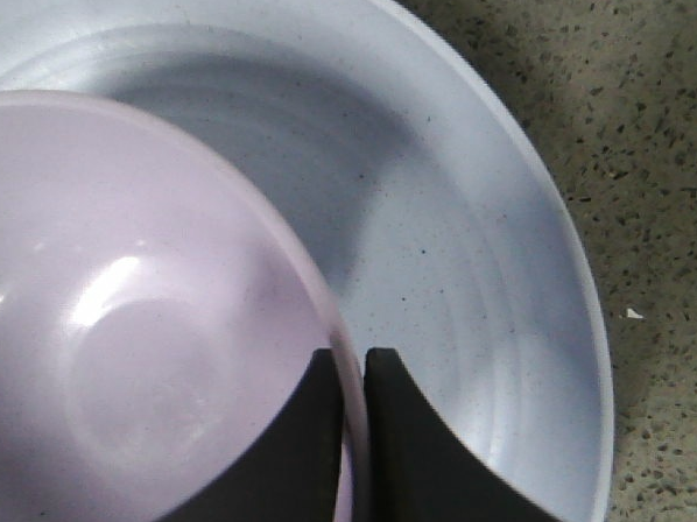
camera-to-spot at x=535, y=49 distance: 0.15 meters.
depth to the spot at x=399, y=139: 0.14 meters.
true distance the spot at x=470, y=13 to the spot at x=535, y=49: 0.02 meters.
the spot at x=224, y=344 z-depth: 0.15 meters.
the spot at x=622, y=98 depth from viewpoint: 0.15 meters.
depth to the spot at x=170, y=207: 0.14 meters.
